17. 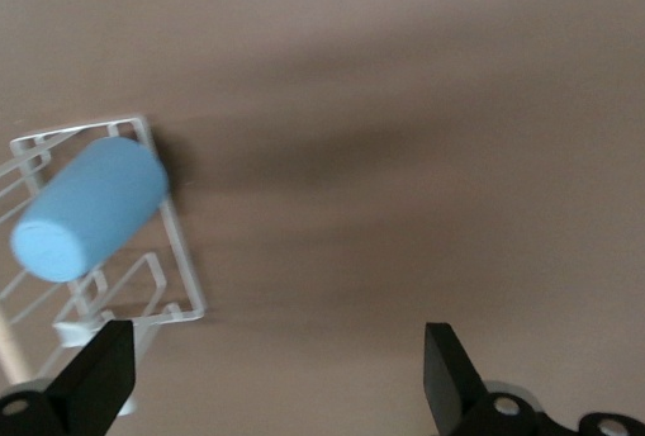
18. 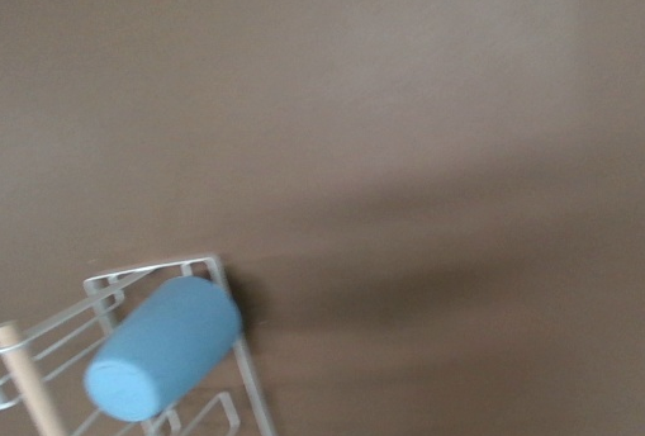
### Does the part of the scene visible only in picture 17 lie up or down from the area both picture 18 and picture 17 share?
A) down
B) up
A)

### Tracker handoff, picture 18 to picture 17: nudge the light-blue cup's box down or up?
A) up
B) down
A)

